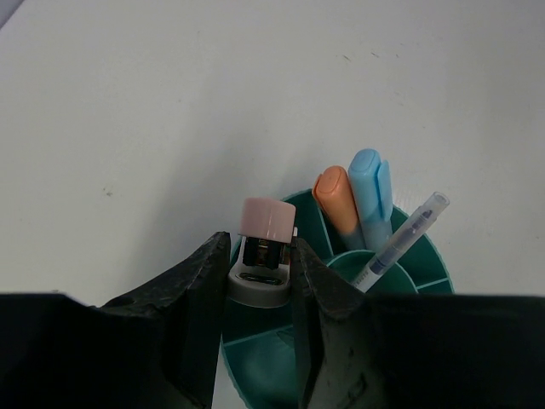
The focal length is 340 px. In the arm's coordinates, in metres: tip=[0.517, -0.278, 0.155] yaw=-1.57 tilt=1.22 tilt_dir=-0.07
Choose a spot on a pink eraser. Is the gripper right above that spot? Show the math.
Pink eraser: at (267, 217)
Going straight down, the gripper lands at: (258, 245)
Offset right in the picture ≈ 0.000 m
Offset up in the picture ≈ 0.007 m
Picture right, in the arm's axes = (cos(yaw), sin(yaw)) = (cos(-1.57), sin(-1.57)) = (0.001, -1.000)
Picture up, in the arm's axes = (-sin(yaw), cos(yaw)) = (1.000, 0.001)
Move = offset right · picture right + offset up · picture up = 0.000 · (0.001, -1.000) + 0.007 · (1.000, 0.001) = (0.007, 0.000) m
Target = tip + move = (0.517, -0.278) + (0.007, 0.000) = (0.524, -0.278) m
Distance to move = √(0.007² + 0.000²) = 0.007 m
Lined up (within 0.02 m)? 0.007 < 0.02, so yes
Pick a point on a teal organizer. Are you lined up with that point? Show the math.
Teal organizer: at (258, 351)
Going straight down, the gripper lands at: (258, 245)
Offset right in the picture ≈ 0.008 m
Offset up in the picture ≈ -0.047 m
Picture right, in the arm's axes = (cos(yaw), sin(yaw)) = (cos(-1.57), sin(-1.57)) = (0.001, -1.000)
Picture up, in the arm's axes = (-sin(yaw), cos(yaw)) = (1.000, 0.001)
Move = offset right · picture right + offset up · picture up = 0.008 · (0.001, -1.000) + (-0.047) · (1.000, 0.001) = (-0.047, -0.008) m
Target = tip + move = (0.517, -0.278) + (-0.047, -0.008) = (0.470, -0.286) m
Distance to move = √((-0.047)² + (-0.008)²) = 0.048 m
Lined up (within 0.02 m)? 0.048 ≥ 0.02, so no
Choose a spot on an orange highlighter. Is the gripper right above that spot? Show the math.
Orange highlighter: at (332, 191)
Going straight down, the gripper lands at: (258, 245)
Offset right in the picture ≈ 0.042 m
Offset up in the picture ≈ 0.035 m
Picture right, in the arm's axes = (cos(yaw), sin(yaw)) = (cos(-1.57), sin(-1.57)) = (0.001, -1.000)
Picture up, in the arm's axes = (-sin(yaw), cos(yaw)) = (1.000, 0.001)
Move = offset right · picture right + offset up · picture up = 0.042 · (0.001, -1.000) + 0.035 · (1.000, 0.001) = (0.035, -0.042) m
Target = tip + move = (0.517, -0.278) + (0.035, -0.042) = (0.552, -0.320) m
Distance to move = √(0.035² + (-0.042)²) = 0.055 m
Lined up (within 0.02 m)? 0.055 ≥ 0.02, so no
